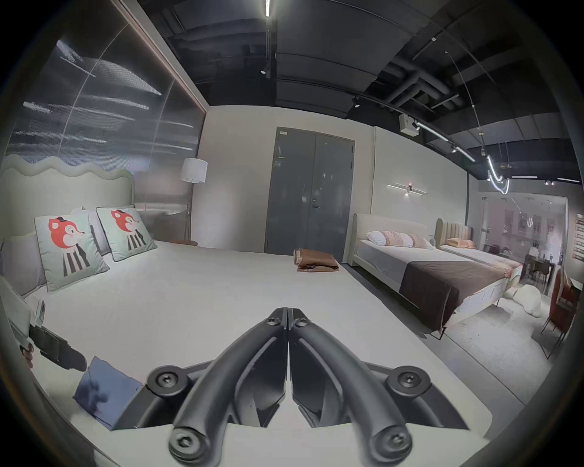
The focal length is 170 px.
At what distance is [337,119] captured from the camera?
273.8 centimetres

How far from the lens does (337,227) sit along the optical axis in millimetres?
3058

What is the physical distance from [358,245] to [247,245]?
6.260 ft

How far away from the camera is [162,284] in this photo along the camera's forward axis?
2.017 feet

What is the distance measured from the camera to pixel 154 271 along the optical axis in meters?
0.713

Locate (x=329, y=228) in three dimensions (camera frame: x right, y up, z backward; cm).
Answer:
(67.8, 10.3, -305.1)

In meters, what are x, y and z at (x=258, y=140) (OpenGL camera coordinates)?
(-0.583, 1.627, -2.696)

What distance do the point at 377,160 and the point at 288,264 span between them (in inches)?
116.05

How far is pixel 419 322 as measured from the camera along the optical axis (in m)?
1.207

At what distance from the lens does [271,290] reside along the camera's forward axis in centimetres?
74.6

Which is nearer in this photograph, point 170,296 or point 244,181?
point 170,296

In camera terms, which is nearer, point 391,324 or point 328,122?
point 391,324

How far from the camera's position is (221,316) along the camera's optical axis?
50.2 cm

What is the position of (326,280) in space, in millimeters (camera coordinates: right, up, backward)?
(193, -258, -932)

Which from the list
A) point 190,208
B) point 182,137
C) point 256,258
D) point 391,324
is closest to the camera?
point 391,324

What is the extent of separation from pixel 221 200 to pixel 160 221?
1138 millimetres

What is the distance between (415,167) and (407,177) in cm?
38.2

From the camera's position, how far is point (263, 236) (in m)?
2.951

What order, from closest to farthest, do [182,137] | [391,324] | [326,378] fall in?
[326,378] < [391,324] < [182,137]

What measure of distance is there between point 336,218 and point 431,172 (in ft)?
9.063

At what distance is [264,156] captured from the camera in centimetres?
274.6

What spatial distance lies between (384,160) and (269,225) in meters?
2.582

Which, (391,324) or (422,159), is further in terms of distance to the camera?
(422,159)
